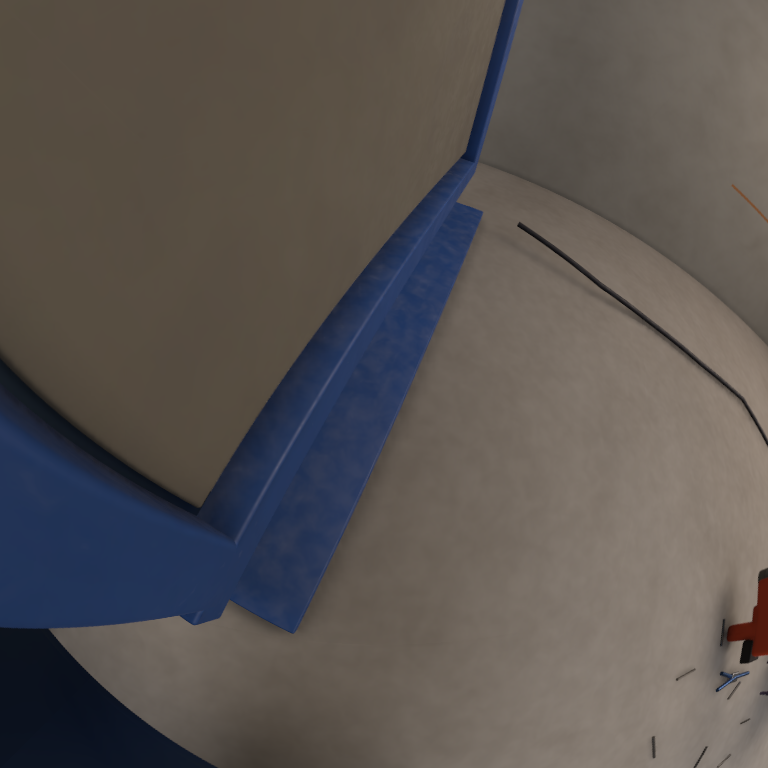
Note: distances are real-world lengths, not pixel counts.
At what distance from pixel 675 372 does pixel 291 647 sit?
1525mm

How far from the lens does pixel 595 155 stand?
55.30 inches

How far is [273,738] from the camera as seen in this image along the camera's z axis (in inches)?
13.03

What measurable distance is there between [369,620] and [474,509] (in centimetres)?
30.6

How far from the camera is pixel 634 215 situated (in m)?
1.558

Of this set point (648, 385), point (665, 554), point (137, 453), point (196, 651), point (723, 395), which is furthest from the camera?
point (723, 395)

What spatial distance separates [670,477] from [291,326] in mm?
1098

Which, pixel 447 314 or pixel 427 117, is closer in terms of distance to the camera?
pixel 427 117

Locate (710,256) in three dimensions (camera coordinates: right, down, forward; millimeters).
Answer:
(2310, -902, 1403)

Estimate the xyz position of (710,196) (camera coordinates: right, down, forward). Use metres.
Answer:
(2.096, -1.203, 1.128)

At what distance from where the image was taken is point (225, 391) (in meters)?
0.281

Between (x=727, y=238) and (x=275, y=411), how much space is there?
282.7 cm

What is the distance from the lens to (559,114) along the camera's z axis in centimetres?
131.2

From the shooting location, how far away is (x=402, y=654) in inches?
18.29

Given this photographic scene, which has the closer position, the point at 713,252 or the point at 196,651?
the point at 196,651

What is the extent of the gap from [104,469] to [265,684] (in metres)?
0.550

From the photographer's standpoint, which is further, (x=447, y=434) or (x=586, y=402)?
(x=586, y=402)

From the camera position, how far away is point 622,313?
1.098 metres

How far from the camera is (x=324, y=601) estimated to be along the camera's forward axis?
0.507 meters

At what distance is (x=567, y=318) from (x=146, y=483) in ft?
3.885

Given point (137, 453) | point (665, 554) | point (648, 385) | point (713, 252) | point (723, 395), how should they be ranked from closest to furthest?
point (137, 453) → point (665, 554) → point (648, 385) → point (723, 395) → point (713, 252)

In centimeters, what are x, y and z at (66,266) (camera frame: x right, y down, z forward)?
(-14.3, -5.3, 9.4)

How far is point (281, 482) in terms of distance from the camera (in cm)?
40.0
